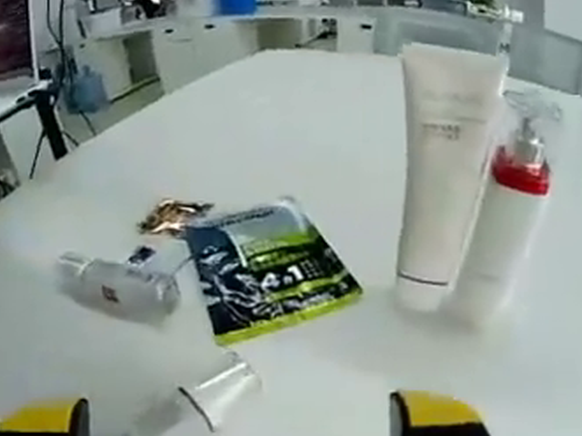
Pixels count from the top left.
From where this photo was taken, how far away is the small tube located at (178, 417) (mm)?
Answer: The depth is 187 millimeters.
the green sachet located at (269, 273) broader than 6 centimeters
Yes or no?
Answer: Yes.
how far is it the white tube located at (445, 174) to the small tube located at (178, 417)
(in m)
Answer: ~0.204 meters
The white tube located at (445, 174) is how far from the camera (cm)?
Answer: Roughly 18.7 centimeters from the viewpoint.
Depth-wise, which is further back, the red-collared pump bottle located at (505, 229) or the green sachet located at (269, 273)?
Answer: The green sachet is deeper.
